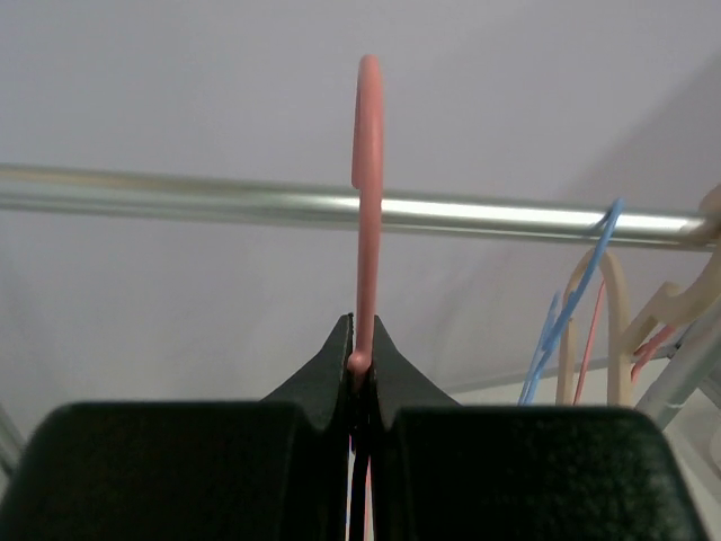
[request] If you measured straight from the surface at 116,19 to the rail seen at 170,195 with a ruler, what would you get?
[reply] About 25.2 cm.
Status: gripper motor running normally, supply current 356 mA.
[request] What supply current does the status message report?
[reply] 356 mA
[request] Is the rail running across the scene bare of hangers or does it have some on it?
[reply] The rail has hangers on it.
[request] Find the depth of the rail seen at 170,195.
[reply] About 18.3 cm.
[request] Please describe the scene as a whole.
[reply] A shiny metal rail runs across the view in front of a plain, pale wall. A pink hanger is in the centre, at the tips of two dark gripper fingers, while blue, beige and reddish hangers are grouped on the right. The lighting is rather dim.
[request] Give the 3D distance separating the surface at 432,229 and the surface at 17,94.
[reply] About 36.6 cm.
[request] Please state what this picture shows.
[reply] The picture shows a dark two-fingered gripper at a pink hanger in front of a metal rail, with several other hangers to the right.
